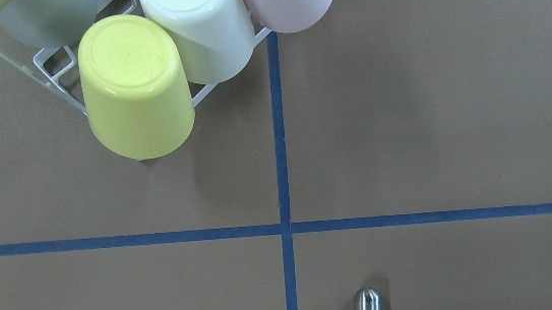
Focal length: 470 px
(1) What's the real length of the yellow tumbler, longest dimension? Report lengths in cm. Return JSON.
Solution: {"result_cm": 9.7}
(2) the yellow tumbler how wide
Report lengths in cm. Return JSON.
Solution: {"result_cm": 6.2}
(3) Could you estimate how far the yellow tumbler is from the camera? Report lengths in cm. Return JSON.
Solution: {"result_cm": 28.1}
